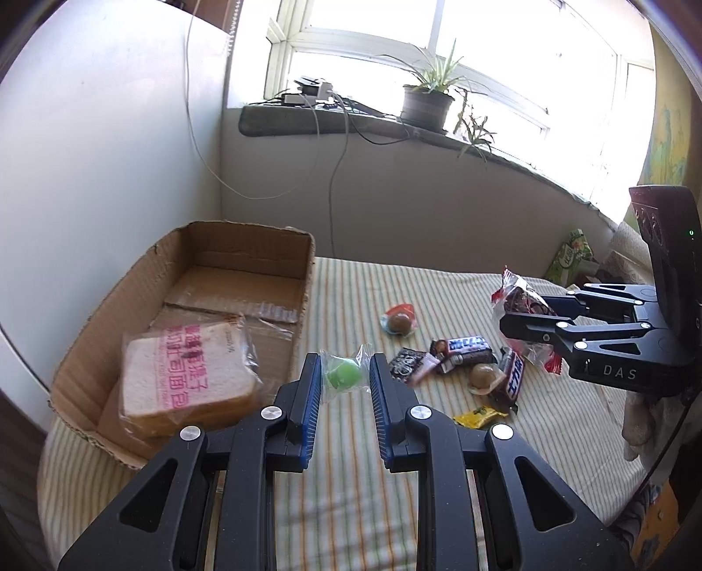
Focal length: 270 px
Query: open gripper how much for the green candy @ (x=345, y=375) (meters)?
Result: 0.012 m.
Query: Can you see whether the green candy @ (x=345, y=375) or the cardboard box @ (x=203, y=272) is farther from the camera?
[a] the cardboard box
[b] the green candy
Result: a
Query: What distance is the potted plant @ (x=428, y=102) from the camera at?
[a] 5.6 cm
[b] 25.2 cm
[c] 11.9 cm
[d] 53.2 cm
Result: d
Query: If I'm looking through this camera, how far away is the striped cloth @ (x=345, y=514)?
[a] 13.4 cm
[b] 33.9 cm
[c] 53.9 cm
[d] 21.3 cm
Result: a
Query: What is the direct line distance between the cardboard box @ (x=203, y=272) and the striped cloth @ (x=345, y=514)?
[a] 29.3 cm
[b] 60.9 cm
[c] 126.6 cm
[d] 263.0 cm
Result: a
